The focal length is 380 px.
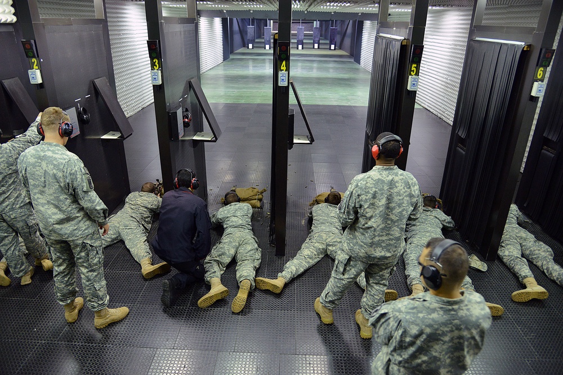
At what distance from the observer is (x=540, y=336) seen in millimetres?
3555

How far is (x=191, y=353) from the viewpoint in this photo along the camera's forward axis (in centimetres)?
329

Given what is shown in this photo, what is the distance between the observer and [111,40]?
31.1 ft

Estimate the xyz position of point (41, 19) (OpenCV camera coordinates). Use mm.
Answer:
(-2580, -1809, 4035)

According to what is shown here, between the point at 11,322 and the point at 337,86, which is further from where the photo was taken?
the point at 337,86

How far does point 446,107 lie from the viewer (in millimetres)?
11461

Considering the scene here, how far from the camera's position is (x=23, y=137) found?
146 inches

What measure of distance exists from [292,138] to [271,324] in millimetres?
2078

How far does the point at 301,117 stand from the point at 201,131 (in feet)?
19.0

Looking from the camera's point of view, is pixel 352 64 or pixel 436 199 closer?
pixel 436 199

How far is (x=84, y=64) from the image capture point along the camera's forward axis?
4.88 metres

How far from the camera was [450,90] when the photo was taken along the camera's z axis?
444 inches

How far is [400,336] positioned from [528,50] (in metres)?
3.47

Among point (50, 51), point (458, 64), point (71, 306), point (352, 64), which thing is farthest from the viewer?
point (352, 64)

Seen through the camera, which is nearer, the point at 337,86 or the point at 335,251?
the point at 335,251

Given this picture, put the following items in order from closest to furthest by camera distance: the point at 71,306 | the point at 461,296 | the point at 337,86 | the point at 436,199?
1. the point at 461,296
2. the point at 71,306
3. the point at 436,199
4. the point at 337,86

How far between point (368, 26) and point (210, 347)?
2340cm

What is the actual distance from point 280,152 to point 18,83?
124 inches

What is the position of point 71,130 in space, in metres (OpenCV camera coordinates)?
(-1.69, -0.46, 3.02)

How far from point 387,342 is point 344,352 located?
147 centimetres

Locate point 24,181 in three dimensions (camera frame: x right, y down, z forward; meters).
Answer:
(-2.13, -0.05, 3.11)

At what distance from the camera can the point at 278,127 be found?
4121 mm

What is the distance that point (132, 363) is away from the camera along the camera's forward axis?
3.20 meters
